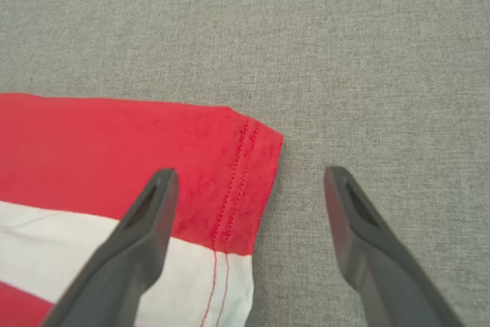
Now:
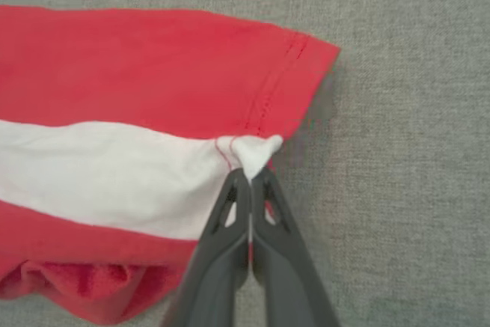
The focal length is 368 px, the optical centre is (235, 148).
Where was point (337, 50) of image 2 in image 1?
[282, 137]
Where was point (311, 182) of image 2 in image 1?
[260, 249]
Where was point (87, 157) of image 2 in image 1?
[69, 232]
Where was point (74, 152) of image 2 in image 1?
[57, 227]
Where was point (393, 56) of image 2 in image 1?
[325, 143]
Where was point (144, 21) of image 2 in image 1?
[119, 107]
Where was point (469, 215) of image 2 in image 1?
hidden
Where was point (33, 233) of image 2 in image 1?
[18, 302]
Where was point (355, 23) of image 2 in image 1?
[296, 114]
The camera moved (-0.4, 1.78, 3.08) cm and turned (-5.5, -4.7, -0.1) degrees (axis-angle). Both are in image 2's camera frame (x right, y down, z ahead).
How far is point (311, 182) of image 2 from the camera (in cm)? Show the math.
Same point in image 1: (260, 249)
Lens distortion: small
Corrected for the turn = (260, 249) rotated by (5.5, 4.7, 0.1) degrees = (290, 213)
Disparity in y = 213 - 182 = 31 px
Pixels from centre = 213 - 148 = 65 px
Depth = (focal length × move down - pixels from centre × move ahead) / disparity = (368 × 1.78 - 65 × 3.08) / 31 = (655.04 - 200.2) / 31 = 454.84 / 31 = 14.7 cm
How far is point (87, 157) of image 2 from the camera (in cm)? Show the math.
Same point in image 1: (69, 232)
Lens distortion: small
Corrected for the turn = (69, 232) rotated by (5.5, 4.7, 0.1) degrees = (106, 193)
Disparity in y = 193 - 157 = 36 px
Pixels from centre = 193 - 148 = 45 px
Depth = (focal length × move down - pixels from centre × move ahead) / disparity = (368 × 1.78 - 45 × 3.08) / 36 = (655.04 - 138.6) / 36 = 516.44 / 36 = 14.3 cm
